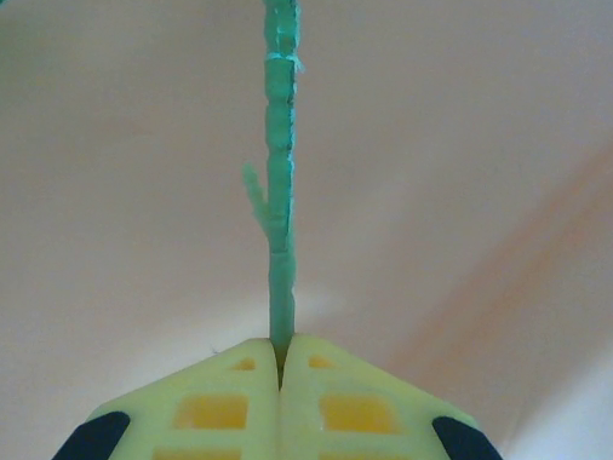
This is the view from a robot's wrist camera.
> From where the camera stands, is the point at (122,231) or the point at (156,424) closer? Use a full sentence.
Between the point at (122,231) and the point at (156,424), the one closer to the camera is the point at (156,424).
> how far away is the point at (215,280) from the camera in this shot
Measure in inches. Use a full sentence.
The distance from the camera to the point at (215,280) comes out to 6.2 in.
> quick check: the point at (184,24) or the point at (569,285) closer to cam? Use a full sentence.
Of the point at (184,24) and the point at (569,285), nearest the camera position is the point at (184,24).
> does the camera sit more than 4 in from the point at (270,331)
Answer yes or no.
yes
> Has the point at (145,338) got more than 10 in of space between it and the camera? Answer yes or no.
no
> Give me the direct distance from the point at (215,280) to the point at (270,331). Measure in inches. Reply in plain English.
Straight-line distance, the point at (215,280) to the point at (270,331): 1.0 in.
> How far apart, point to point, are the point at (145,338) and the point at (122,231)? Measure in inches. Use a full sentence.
The segment joining the point at (145,338) and the point at (122,231) has a length of 1.4 in.
